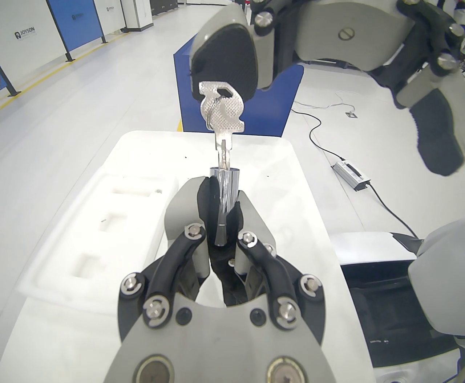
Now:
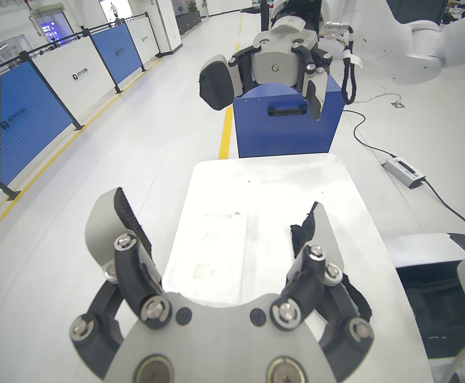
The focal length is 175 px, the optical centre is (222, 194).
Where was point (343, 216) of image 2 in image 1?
[287, 203]
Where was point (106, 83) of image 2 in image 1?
[55, 48]
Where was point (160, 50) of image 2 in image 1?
[126, 25]
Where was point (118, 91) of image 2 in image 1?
[69, 59]
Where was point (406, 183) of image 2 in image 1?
[352, 185]
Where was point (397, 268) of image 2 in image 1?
[342, 265]
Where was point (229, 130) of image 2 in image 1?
hidden
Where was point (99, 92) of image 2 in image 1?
[45, 57]
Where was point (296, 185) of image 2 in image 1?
[240, 165]
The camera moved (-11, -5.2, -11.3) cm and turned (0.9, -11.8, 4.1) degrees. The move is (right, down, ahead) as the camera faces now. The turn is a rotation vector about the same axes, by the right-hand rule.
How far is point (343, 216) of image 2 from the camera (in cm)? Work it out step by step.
In image 1: (287, 203)
Lens distortion: small
Corrected for the turn = (287, 203) rotated by (-0.9, 11.8, -4.1) degrees = (333, 200)
Shift in y = 200 − 216 = -16 px
Pixels from centre = 200 − 194 = 6 px
Depth = (focal length × move down − pixels from centre × move ahead) / shift = (175 × (-5.2) − 6 × (-11.3)) / (-16) = (-910 − (-67.8)) / (-16) = -842.2 / (-16) = 52.6 cm
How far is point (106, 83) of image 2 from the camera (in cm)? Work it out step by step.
In image 1: (55, 48)
Lens distortion: too large to triangulate
Estimated depth ≈ 338.6 cm
